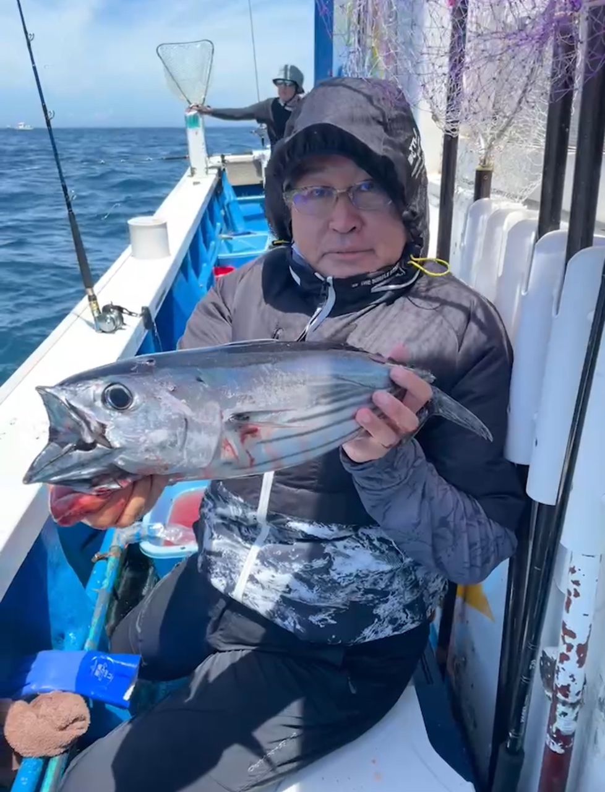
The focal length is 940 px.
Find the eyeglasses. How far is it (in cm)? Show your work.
Position in the image: (330, 197)
Endpoints: (284, 200), (388, 195)
Apparent span = √((388 - 284)² + (200 - 195)²) = 104 px
Physical span ≈ 15.1 cm
Distance from the camera = focal length × physical span / apparent span = 940 × 15.1 / 104 = 136.5 cm
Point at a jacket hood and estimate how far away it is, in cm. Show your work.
Position in the image: (361, 140)
Endpoints: (288, 121), (426, 175)
Apparent span = √((426 - 288)² + (175 - 121)²) = 148 px
Physical span ≈ 21.0 cm
Distance from the camera = focal length × physical span / apparent span = 940 × 21.0 / 148 = 133.4 cm
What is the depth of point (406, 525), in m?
1.27
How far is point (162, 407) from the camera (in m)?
1.09
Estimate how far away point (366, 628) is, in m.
1.39
